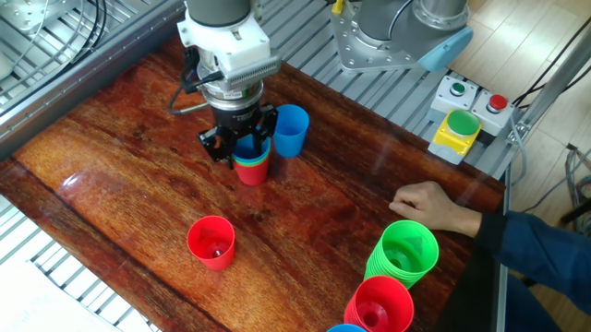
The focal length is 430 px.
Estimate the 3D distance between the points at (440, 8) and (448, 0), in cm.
2.2
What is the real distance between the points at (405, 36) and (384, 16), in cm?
6.9
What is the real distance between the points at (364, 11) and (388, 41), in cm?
9.2
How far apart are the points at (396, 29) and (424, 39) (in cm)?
7.5
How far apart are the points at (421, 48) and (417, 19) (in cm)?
6.1
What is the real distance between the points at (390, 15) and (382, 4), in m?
0.029
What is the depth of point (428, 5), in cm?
81.0
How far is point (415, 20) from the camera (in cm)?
85.1
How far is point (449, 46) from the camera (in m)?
0.843
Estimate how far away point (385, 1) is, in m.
0.902
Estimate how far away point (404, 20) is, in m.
0.889
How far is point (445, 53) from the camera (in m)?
0.863
